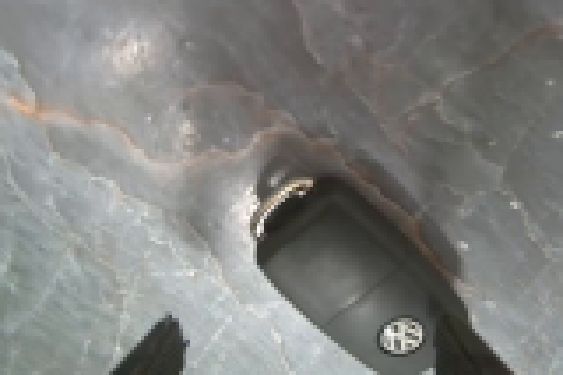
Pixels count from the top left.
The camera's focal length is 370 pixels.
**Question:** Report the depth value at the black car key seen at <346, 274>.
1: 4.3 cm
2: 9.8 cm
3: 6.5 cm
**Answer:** 2

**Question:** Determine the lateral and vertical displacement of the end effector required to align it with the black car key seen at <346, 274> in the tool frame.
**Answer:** right by 1.0 cm; up by 1.2 cm

